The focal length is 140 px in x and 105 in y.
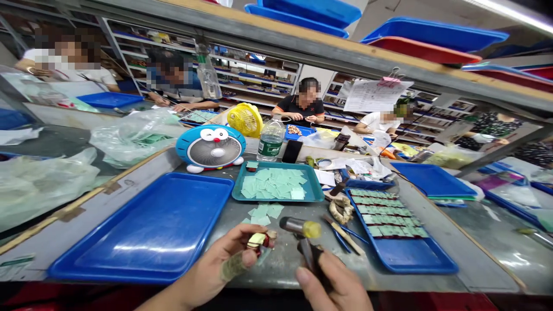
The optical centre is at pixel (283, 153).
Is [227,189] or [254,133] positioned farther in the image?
[254,133]

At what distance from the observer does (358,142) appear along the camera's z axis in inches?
38.53

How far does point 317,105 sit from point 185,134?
3.892ft

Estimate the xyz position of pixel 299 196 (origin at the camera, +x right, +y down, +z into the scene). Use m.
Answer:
(0.062, 0.219, 0.530)

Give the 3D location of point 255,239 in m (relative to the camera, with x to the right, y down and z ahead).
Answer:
(-0.045, 0.179, 0.213)

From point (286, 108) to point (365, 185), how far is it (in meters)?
1.07

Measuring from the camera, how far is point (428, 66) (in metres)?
0.30

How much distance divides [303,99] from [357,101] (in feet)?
3.06

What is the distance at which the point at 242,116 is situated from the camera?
754 millimetres

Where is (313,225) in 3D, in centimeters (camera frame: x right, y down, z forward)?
(4.0, 12.7, 18.1)

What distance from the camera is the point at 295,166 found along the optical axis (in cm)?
69.3

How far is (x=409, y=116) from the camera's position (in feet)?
8.15

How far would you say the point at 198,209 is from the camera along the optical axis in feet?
1.43

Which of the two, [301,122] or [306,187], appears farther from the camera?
[301,122]

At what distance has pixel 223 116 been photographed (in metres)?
0.91

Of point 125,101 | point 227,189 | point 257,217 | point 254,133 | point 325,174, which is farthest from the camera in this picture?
point 125,101

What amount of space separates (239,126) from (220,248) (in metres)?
0.68

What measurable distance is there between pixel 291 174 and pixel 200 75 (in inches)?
24.92

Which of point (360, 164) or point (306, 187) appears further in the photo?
point (360, 164)

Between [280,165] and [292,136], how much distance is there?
0.47 metres

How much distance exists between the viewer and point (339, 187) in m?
0.57

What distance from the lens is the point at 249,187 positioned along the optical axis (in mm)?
528

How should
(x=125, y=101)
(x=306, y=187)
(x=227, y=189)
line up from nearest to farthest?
(x=227, y=189) → (x=306, y=187) → (x=125, y=101)
